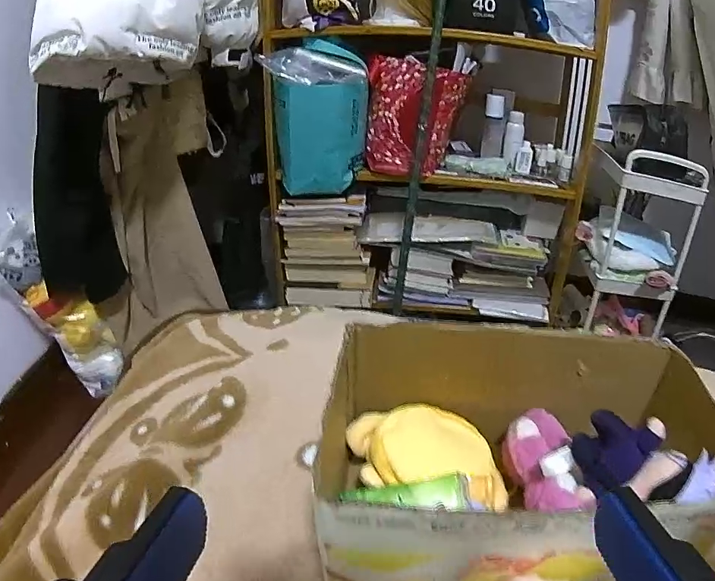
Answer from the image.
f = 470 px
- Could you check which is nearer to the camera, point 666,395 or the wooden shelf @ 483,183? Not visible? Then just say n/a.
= point 666,395
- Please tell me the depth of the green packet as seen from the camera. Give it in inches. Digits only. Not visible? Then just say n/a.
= 9.3
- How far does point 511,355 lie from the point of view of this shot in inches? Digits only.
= 11.9
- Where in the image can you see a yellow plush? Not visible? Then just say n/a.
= 423,442
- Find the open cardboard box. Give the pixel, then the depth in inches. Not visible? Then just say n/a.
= 506,378, 12.2 inches
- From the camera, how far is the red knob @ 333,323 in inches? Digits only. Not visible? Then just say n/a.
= n/a
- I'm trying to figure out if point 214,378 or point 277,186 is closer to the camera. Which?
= point 214,378
